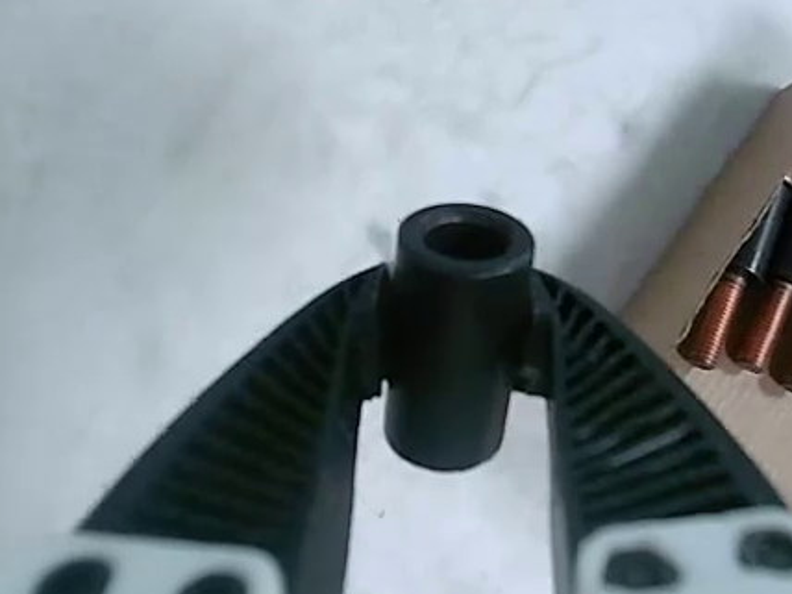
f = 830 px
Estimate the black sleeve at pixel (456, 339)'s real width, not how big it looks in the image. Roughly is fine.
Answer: roughly 2 cm
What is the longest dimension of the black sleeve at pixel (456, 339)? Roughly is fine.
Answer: roughly 4 cm
